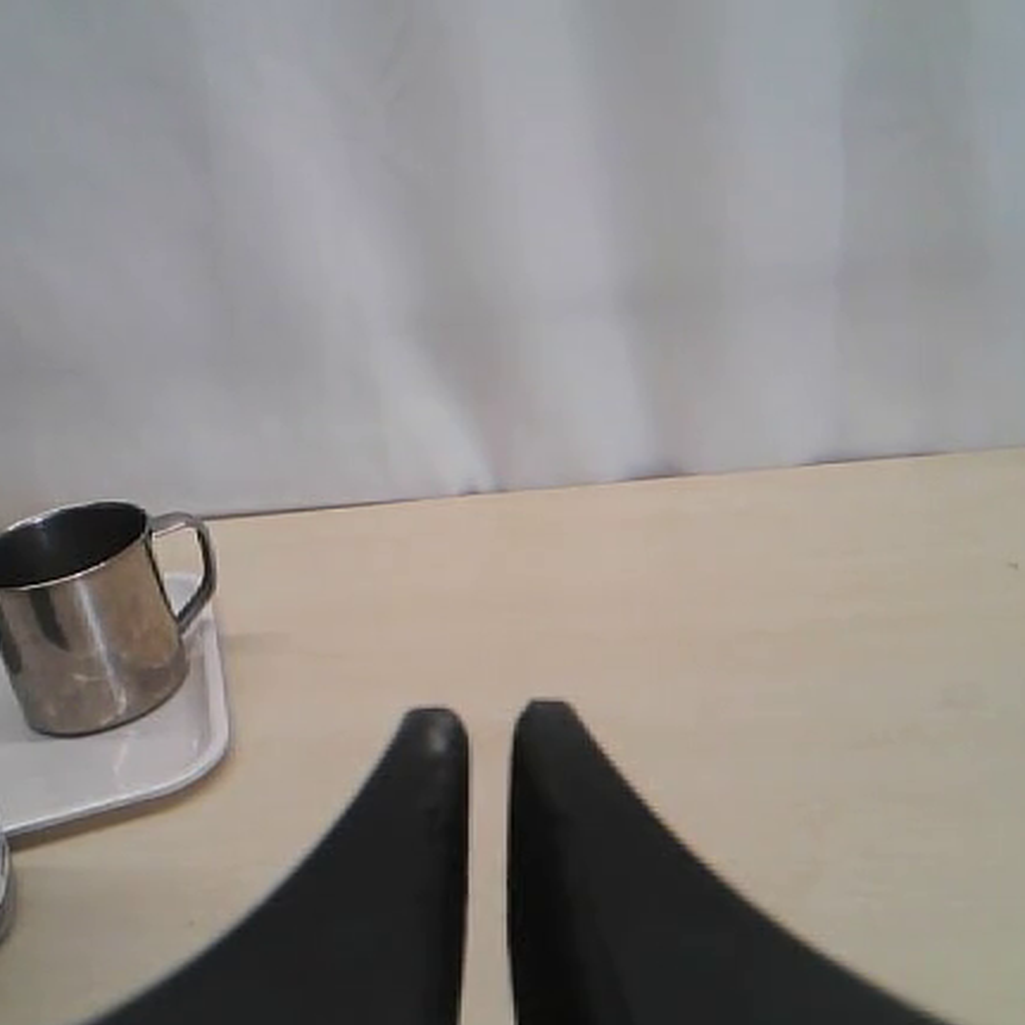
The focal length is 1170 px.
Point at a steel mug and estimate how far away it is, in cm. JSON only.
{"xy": [86, 631], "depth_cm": 53.6}
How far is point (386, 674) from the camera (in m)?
0.584
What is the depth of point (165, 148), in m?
0.690
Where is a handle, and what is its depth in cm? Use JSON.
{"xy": [177, 522], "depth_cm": 62.8}
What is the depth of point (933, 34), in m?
0.641
